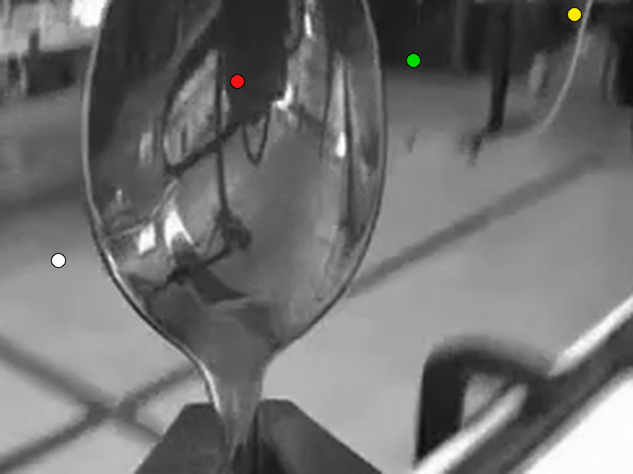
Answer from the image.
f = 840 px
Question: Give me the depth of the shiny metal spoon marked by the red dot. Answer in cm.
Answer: Approx. 11 cm.

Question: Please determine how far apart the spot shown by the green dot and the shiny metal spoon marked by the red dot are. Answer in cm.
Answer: Approx. 519 cm.

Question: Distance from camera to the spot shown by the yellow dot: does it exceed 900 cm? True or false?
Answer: False.

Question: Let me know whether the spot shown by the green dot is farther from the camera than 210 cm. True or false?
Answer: True.

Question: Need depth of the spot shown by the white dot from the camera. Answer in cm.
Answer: Approx. 329 cm.

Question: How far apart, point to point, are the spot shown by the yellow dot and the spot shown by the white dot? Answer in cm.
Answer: Approx. 282 cm.

